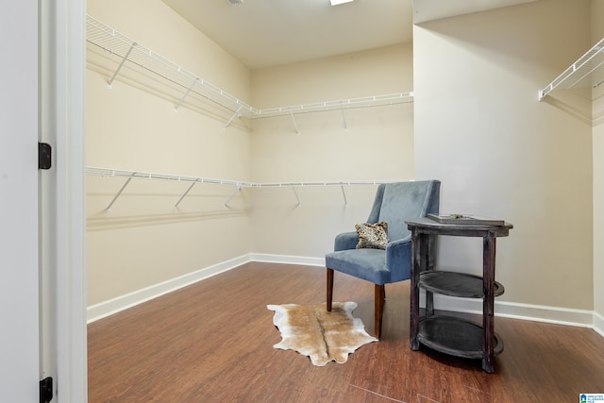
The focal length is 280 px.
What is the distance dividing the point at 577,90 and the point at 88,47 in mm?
3413

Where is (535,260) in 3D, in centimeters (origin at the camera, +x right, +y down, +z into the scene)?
(168, 42, 198)

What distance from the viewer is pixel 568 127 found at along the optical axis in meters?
1.91

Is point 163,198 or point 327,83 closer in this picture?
point 163,198

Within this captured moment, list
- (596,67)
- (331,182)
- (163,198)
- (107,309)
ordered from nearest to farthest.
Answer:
(596,67), (107,309), (163,198), (331,182)

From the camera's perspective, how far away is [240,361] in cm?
148

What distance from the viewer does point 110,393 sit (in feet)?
4.05

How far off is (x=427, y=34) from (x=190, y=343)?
2813 mm

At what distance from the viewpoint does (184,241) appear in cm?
276

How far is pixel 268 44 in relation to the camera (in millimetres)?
3201

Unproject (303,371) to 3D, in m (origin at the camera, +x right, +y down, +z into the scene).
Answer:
(0.01, 0.86, 1.40)

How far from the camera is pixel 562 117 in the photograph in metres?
1.92

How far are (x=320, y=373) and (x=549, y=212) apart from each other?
1915mm

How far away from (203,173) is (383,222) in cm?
194

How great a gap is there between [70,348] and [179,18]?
114 inches

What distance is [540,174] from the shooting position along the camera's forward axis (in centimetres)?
196

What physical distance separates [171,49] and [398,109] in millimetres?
2443

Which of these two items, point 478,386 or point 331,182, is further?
point 331,182

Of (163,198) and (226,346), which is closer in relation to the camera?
(226,346)

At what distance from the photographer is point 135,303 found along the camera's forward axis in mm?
2225

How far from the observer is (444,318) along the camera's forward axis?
182 cm

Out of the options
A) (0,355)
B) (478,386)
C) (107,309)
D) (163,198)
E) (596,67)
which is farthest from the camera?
(163,198)

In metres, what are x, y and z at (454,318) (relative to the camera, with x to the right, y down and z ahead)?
(1.00, 0.77, 1.81)
